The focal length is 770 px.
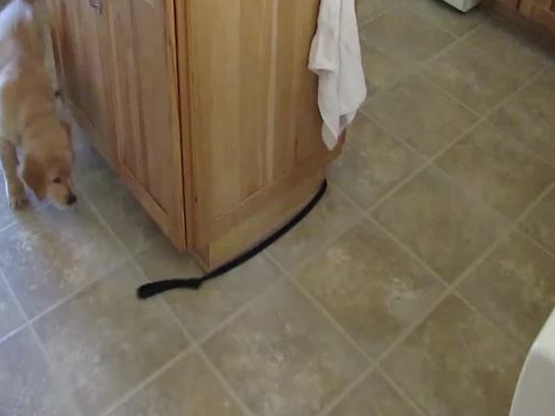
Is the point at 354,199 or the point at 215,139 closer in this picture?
the point at 215,139

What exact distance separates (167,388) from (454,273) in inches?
29.3

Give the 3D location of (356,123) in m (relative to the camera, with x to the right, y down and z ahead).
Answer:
(0.23, -0.24, 2.24)

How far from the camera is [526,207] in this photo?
2044mm

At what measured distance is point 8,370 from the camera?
1.65 m

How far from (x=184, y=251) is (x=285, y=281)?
0.25 meters

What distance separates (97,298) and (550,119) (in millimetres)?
1385

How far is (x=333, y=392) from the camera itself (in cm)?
165

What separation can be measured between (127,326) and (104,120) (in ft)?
1.60

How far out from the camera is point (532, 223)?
2.01 metres

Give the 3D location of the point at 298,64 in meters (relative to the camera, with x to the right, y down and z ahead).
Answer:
(0.04, -0.30, 1.63)

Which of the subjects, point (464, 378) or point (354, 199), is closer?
point (464, 378)

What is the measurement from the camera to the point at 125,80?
1614 millimetres

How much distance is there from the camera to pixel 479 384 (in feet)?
5.52

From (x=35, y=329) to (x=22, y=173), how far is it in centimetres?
37

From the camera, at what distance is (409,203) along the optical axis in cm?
204

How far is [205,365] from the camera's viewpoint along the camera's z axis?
168cm

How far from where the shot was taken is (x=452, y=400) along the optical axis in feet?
5.42

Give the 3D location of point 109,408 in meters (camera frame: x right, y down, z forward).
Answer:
(-0.35, 0.42, 1.60)

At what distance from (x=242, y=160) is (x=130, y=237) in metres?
0.43

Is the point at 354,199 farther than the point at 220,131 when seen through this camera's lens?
Yes
